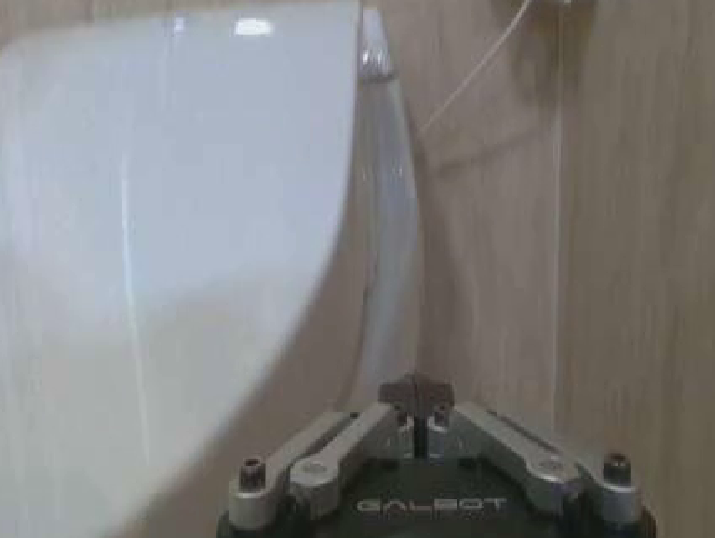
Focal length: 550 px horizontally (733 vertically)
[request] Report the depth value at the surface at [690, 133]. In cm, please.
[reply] 45.7 centimeters
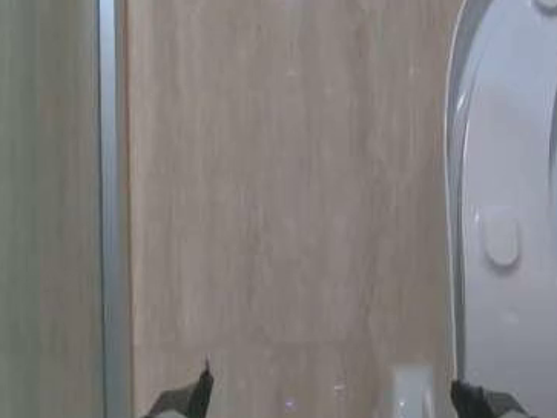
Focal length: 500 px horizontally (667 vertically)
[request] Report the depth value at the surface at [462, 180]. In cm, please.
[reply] 43.0 centimeters
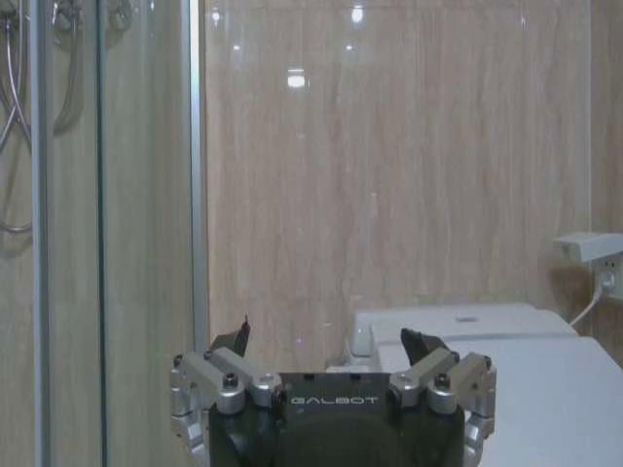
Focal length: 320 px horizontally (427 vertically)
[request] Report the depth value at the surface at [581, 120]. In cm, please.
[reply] 87.5 centimeters
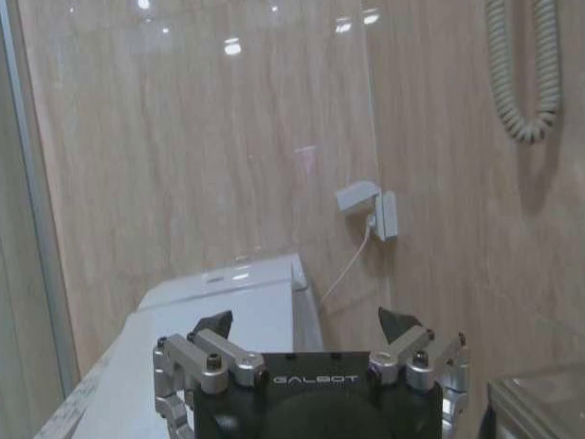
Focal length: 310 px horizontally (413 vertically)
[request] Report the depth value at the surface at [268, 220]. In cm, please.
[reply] 97.9 centimeters
